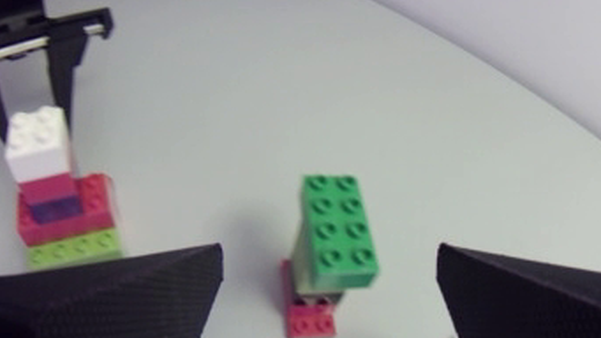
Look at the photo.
I'd like the distance from the camera to the green-topped tower at (x=337, y=235). Roughly is fine.
=> approximately 198 mm
I'd like the distance from the camera to the surface at (x=549, y=259). Roughly is fine.
=> approximately 334 mm
I'd like the distance from the camera to the surface at (x=580, y=115). Roughly is fine.
=> approximately 539 mm
I'd like the distance from the camera to the surface at (x=492, y=236). Roughly is fine.
=> approximately 345 mm
I'd like the distance from the camera to the surface at (x=490, y=171). Roughly is fine.
=> approximately 411 mm
I'd like the distance from the camera to the surface at (x=529, y=180). Roughly is fine.
=> approximately 411 mm
Tell me the distance from the camera to the surface at (x=598, y=215). Roughly is fine.
=> approximately 387 mm
